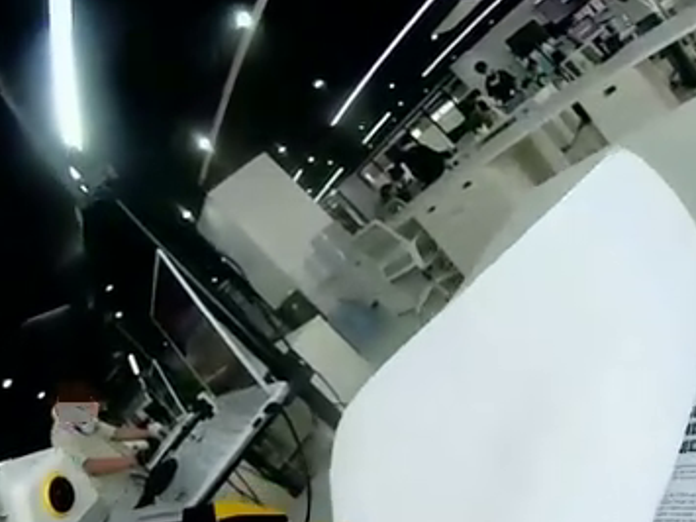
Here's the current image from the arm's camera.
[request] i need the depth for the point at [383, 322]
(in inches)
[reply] About 159.1 in from the camera.
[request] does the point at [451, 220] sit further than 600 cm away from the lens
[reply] No.
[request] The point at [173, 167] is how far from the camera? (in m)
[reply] The point at [173, 167] sits about 4.048 m away.
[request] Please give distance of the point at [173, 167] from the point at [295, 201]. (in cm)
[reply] Somewhere around 148.3 cm.
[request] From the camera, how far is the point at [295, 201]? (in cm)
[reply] Somewhere near 487.9 cm.
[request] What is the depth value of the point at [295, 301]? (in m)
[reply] It's about 4.531 m away.
